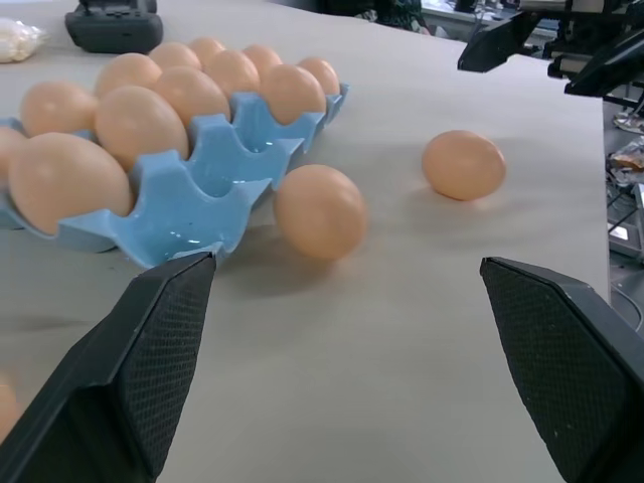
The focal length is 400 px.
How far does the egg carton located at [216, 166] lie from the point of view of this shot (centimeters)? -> The camera is 20.7 cm from the egg carton located at [216, 166].
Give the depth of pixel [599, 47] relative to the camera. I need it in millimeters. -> Roughly 246 mm from the viewpoint.
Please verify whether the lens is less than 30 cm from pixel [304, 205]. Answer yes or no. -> Yes
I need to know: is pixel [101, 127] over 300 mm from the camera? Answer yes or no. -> No
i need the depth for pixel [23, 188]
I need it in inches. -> Estimated at 5.8 in.
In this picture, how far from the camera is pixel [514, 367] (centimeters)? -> Its depth is about 8.7 cm.
